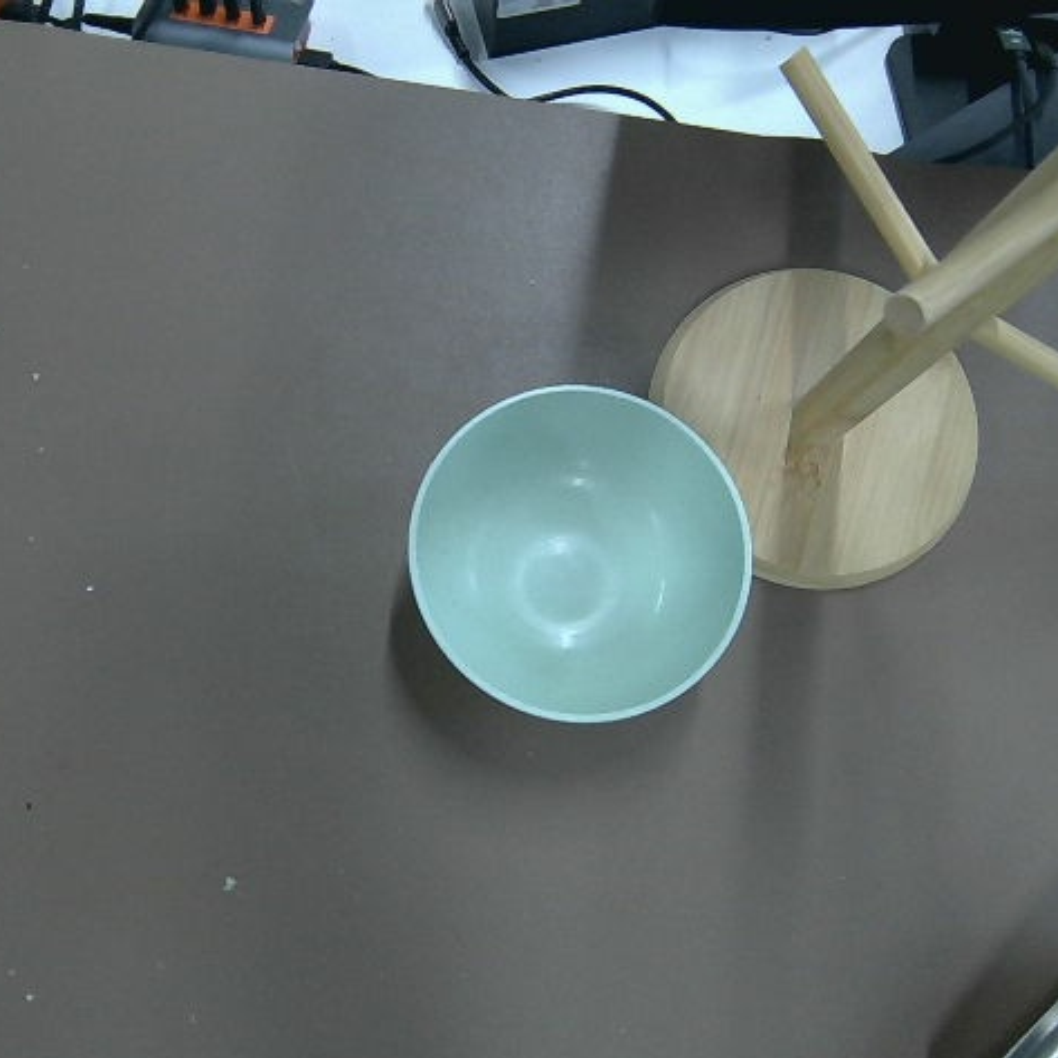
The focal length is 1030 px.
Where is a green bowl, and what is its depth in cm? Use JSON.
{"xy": [580, 555], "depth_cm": 45.0}
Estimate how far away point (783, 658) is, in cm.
45.5
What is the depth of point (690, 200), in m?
0.504
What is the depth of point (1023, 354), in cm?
32.9
